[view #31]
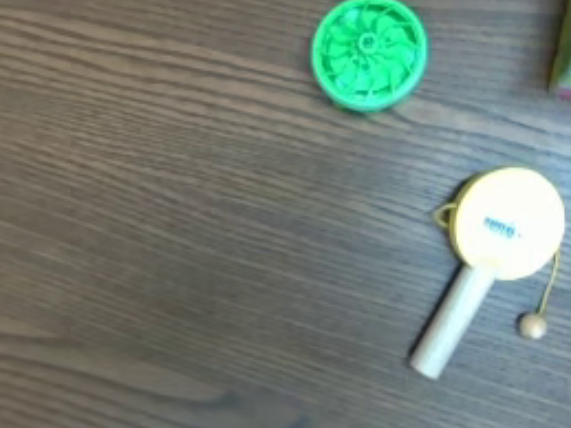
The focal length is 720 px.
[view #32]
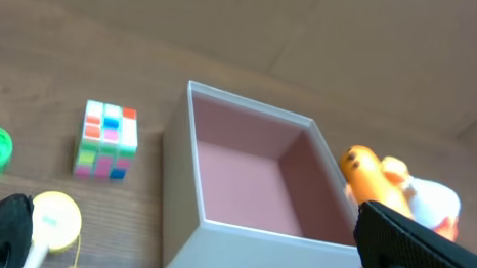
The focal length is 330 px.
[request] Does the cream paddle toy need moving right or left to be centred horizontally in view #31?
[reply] left
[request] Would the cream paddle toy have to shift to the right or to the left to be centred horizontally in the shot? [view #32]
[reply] right
